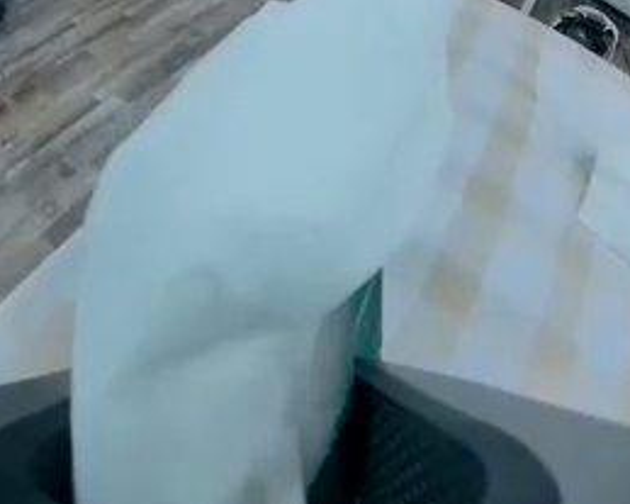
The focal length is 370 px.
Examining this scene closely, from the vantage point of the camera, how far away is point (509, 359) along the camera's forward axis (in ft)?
0.625

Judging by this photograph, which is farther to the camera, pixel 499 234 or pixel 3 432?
pixel 499 234

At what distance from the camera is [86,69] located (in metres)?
1.201

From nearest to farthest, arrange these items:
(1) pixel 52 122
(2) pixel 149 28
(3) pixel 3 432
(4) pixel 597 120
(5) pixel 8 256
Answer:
(3) pixel 3 432
(4) pixel 597 120
(5) pixel 8 256
(1) pixel 52 122
(2) pixel 149 28

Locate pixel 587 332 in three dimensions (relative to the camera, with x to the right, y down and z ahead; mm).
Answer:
(164, 53, 204)

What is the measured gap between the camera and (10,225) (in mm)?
903

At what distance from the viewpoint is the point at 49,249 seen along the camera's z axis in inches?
35.56

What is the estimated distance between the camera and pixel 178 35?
1356mm

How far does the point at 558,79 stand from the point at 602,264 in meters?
0.203

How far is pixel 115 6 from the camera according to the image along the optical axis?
4.603 feet

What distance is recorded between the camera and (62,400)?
0.219ft

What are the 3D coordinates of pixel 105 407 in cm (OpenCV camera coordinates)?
(-3.7, 3.0, 6.0)

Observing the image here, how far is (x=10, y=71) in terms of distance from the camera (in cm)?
114.0

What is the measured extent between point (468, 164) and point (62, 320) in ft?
0.858

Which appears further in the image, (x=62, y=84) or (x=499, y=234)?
(x=62, y=84)

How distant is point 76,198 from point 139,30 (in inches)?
36.19

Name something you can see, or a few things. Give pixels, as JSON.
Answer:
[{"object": "soft white tissue", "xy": [256, 203]}]

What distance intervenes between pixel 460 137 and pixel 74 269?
263mm
